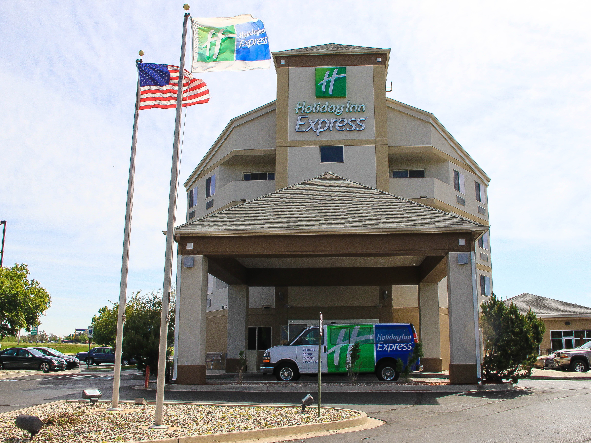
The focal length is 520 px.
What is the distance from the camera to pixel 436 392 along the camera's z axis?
15423 mm

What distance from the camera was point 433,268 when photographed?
67.4 ft

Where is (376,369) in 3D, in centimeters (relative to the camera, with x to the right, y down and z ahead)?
(278, 508, 1786)

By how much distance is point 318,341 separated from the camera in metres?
16.3

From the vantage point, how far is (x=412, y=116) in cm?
2918

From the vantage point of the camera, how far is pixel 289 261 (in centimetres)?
2257

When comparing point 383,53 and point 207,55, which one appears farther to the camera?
point 383,53

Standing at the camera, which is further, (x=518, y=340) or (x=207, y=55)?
(x=518, y=340)

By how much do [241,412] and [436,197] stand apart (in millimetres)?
20030

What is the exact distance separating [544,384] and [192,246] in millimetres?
13619

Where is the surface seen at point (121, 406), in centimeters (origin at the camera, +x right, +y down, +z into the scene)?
(-377, 402, 1144)

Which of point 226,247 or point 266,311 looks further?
point 266,311

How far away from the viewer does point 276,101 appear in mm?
28718

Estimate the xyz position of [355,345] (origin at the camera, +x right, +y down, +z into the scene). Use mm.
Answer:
(2050, 4189, 17676)

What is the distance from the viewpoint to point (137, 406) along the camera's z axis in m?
11.5

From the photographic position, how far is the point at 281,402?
43.5 feet

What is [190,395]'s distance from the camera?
1505 cm

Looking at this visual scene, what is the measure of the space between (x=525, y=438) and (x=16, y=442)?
8.03 metres

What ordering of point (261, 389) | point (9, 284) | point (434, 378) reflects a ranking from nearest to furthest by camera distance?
point (261, 389) < point (434, 378) < point (9, 284)

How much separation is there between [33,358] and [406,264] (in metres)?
21.6

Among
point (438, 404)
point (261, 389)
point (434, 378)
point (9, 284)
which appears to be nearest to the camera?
point (438, 404)

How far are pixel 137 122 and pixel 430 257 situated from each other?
40.6 feet

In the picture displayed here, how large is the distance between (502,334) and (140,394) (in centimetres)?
1125
